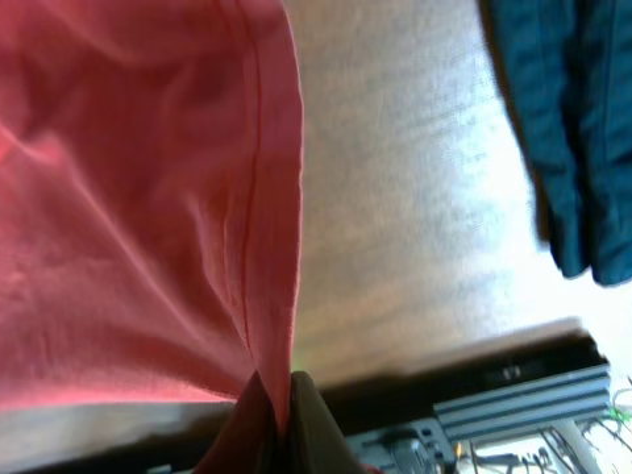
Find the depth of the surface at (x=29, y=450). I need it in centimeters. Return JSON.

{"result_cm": 33.1}

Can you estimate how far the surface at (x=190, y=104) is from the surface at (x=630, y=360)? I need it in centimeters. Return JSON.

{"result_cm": 30.3}

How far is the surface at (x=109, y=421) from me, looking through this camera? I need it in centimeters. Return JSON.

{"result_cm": 30.5}

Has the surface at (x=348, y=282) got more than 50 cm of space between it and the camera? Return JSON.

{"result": false}

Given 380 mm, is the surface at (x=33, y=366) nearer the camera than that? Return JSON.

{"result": true}

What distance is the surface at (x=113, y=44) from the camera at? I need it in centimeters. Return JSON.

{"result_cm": 14.1}

